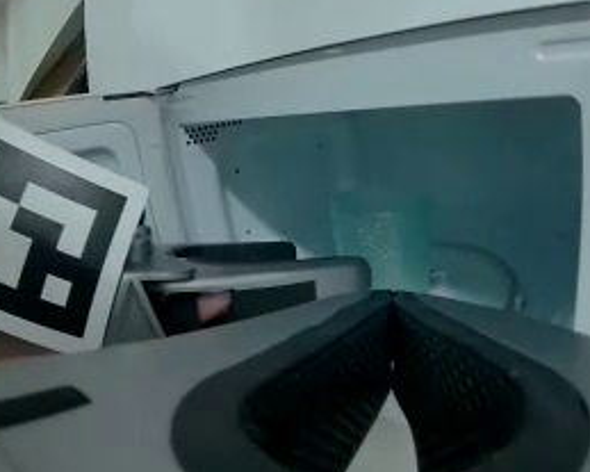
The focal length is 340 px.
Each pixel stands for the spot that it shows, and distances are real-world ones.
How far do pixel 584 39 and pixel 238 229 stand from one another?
1.034 feet

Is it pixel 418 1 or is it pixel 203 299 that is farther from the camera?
pixel 418 1

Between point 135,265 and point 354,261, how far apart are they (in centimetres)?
9.8

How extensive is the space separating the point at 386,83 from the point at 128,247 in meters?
0.12

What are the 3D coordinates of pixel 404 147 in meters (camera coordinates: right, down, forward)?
(0.130, -0.104, 0.395)

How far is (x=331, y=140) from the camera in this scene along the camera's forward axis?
1.386 ft

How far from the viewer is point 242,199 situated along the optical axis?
1.122ft

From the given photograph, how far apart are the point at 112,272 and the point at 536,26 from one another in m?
0.17

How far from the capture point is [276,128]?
1.176 ft

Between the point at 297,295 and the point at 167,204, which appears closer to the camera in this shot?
the point at 297,295

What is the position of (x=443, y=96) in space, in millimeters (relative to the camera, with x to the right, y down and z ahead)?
(56, -52, 115)

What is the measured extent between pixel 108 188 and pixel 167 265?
39mm

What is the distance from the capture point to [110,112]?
24.6 centimetres

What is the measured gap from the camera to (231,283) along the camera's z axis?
15.1 centimetres

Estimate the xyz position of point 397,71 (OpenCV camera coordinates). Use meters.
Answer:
(0.040, -0.066, 0.124)

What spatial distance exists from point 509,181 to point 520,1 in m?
0.21

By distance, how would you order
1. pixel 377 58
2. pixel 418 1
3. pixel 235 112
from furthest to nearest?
pixel 418 1 → pixel 235 112 → pixel 377 58

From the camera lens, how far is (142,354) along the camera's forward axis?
0.263 feet

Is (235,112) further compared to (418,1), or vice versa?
(418,1)

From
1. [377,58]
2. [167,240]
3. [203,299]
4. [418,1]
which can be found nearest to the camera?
[377,58]

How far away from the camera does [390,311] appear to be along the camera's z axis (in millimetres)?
106

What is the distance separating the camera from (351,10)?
0.42 meters

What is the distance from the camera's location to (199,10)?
22.95 inches
